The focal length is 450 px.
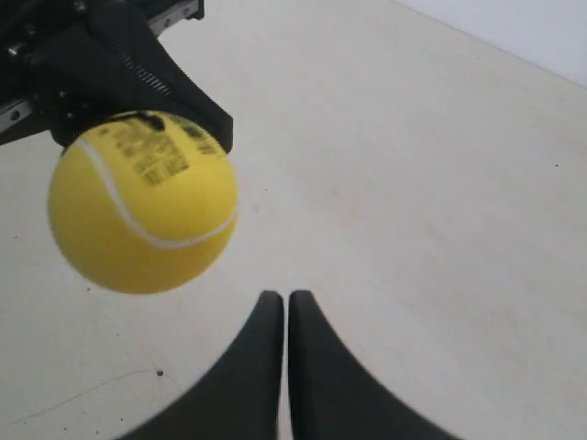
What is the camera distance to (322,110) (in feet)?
1.540

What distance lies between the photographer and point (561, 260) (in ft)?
1.024

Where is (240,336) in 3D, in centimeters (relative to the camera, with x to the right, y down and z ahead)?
(-1.0, 2.7, 9.1)

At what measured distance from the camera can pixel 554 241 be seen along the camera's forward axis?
326 mm

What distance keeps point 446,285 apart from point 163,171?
0.231 m

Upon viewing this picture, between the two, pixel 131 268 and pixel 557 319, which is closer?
pixel 131 268

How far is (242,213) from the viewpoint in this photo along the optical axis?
1.164ft

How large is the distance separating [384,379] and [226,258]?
13.3 centimetres

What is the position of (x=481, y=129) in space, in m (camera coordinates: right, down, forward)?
(0.182, -0.068, 0.437)

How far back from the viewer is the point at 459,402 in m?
0.240

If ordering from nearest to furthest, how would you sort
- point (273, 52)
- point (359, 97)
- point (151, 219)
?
1. point (151, 219)
2. point (359, 97)
3. point (273, 52)

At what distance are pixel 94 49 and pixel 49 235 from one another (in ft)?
0.770

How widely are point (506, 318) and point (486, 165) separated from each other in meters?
0.160

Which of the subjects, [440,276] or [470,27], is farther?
[470,27]

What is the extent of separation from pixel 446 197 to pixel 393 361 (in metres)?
0.156

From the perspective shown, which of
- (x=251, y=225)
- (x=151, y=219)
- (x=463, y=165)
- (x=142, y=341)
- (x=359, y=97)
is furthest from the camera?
(x=359, y=97)

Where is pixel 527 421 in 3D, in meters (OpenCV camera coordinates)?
(0.120, 0.112, 0.232)

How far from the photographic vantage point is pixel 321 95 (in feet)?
1.616

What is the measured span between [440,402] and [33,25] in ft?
0.817

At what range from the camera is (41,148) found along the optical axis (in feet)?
1.386

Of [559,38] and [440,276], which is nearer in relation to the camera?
[440,276]

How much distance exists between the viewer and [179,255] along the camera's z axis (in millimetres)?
126

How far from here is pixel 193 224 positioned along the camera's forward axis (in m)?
0.124
